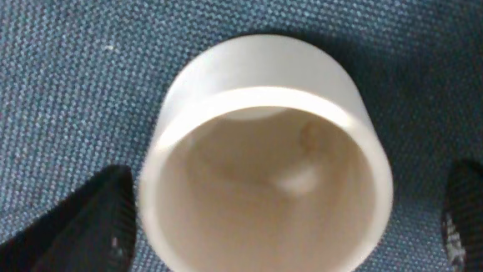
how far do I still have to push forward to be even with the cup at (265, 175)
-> 1.9 cm.
